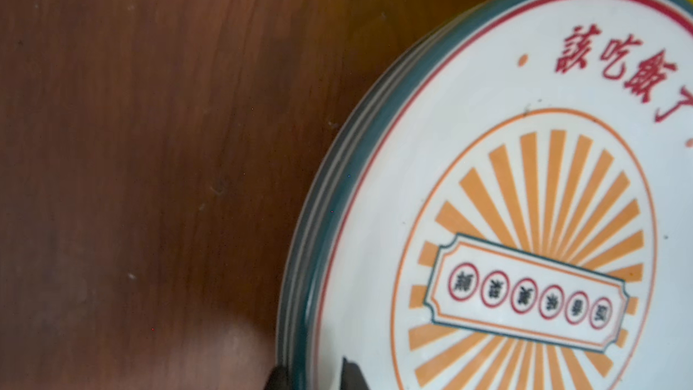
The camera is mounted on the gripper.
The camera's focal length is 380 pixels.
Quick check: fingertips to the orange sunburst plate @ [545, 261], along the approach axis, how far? 5.2 cm in the pointing direction.
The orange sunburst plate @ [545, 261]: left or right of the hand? Hmm, right.
